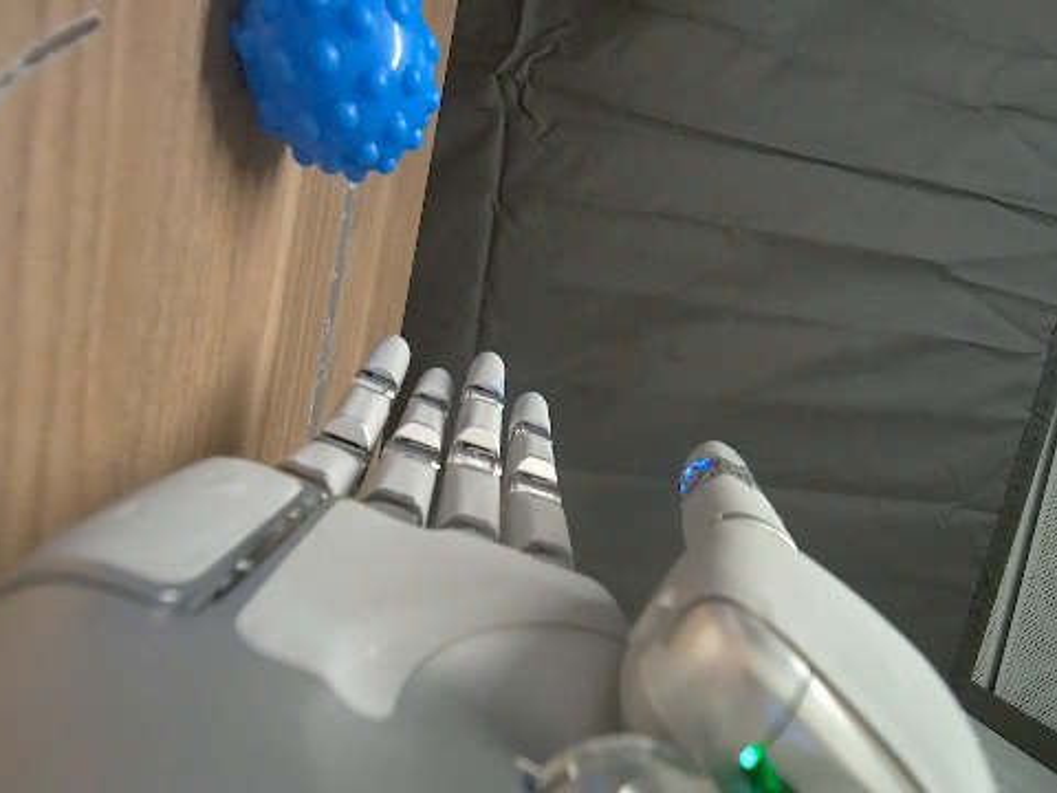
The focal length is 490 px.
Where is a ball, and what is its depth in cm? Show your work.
Location: (340, 80)
Edges: (252, 92), (439, 92)
Size in the image = 439 − 252 = 187 px
True size ≈ 5.6 cm
Depth = focal length × true size / size in the image = 490 × 5.6 / 187 = 14.7 cm
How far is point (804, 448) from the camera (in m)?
0.63
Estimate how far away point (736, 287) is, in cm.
58.9
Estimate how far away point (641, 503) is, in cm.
61.7
